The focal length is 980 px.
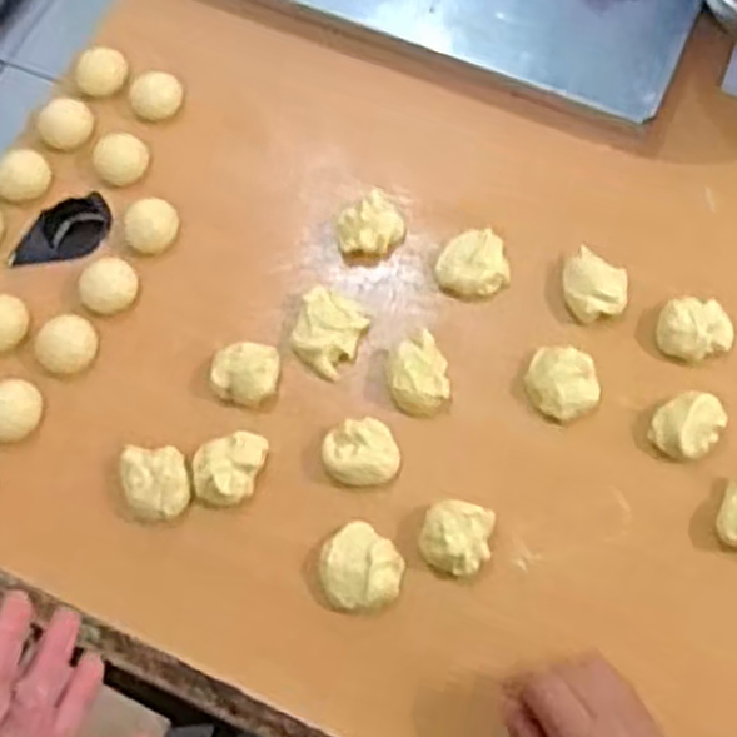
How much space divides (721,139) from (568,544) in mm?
315

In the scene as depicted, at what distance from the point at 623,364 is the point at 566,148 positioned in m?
0.168

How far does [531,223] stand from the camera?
684mm

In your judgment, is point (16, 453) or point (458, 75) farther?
point (458, 75)

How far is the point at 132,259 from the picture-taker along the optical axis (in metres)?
0.704

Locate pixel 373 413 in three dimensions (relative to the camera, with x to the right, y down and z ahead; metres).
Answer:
(0.004, 0.028, 0.649)

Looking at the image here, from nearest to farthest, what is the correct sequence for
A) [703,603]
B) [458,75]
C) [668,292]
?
[703,603] → [668,292] → [458,75]

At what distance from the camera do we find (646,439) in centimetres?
62.0

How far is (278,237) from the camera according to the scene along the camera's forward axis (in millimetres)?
699

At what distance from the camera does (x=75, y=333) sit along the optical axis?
0.684 metres

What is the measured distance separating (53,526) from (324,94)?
13.95 inches

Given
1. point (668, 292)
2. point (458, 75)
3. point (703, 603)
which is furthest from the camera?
point (458, 75)

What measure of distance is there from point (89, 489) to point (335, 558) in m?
0.167

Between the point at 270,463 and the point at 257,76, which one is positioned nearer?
the point at 270,463

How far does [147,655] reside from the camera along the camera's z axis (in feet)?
2.037

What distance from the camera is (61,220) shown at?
0.739 metres

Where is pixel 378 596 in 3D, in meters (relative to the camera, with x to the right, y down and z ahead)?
(0.008, 0.133, 0.600)

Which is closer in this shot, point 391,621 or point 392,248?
point 391,621

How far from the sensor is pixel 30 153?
731mm

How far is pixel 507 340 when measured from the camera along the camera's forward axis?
65.9 cm

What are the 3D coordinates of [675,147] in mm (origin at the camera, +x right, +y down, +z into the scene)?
(224, -161, 684)

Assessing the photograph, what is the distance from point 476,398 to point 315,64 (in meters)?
0.290

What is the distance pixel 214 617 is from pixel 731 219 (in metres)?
0.432
